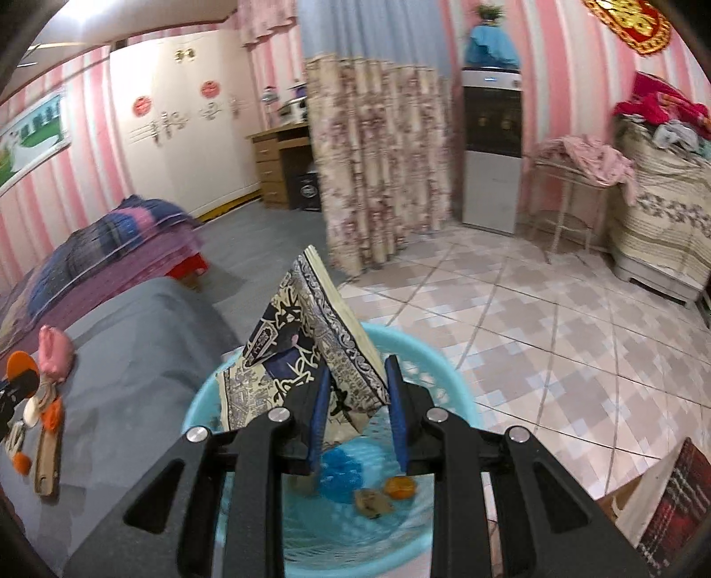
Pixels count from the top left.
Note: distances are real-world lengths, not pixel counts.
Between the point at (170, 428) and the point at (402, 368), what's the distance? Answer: 9.7 inches
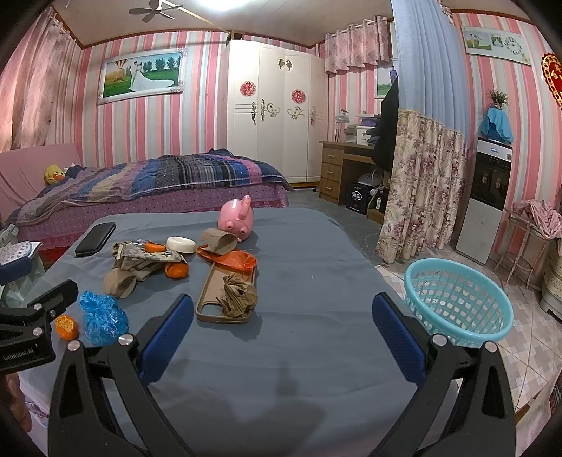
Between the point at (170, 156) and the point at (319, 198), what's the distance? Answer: 80.8 inches
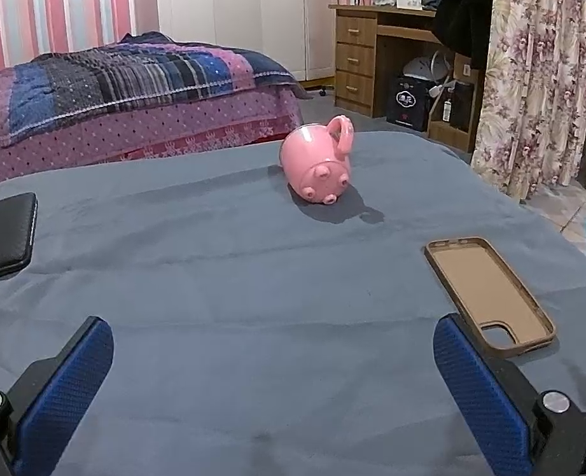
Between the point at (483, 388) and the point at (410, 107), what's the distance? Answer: 95.9 inches
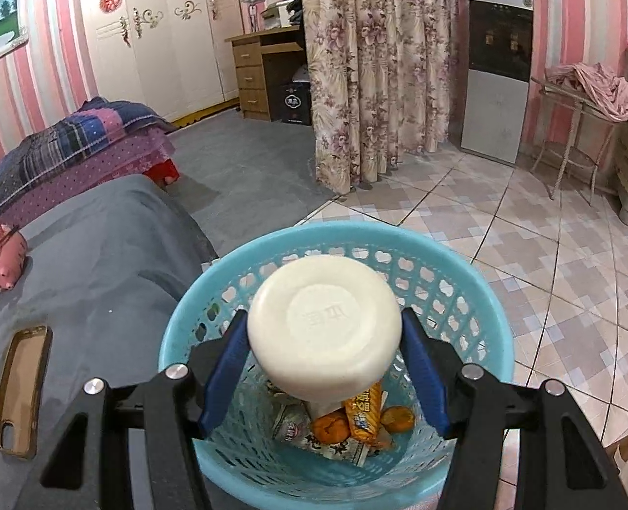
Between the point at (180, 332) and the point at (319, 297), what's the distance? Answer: 6.0 inches
